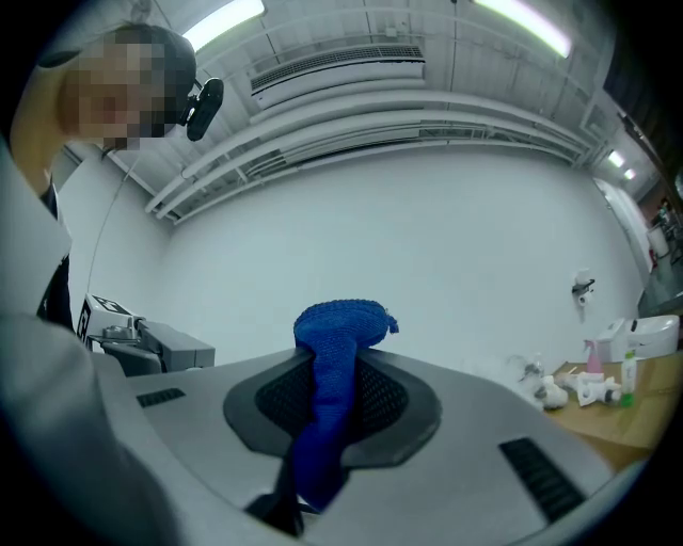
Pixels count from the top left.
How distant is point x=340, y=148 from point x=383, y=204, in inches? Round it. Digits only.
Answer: 29
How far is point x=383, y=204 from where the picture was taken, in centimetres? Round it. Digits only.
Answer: 103
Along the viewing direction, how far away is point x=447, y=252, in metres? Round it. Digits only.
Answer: 0.81
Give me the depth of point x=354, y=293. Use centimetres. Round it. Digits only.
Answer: 84
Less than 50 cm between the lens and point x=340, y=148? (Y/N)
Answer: N.
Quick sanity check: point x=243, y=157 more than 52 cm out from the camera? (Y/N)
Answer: Y.
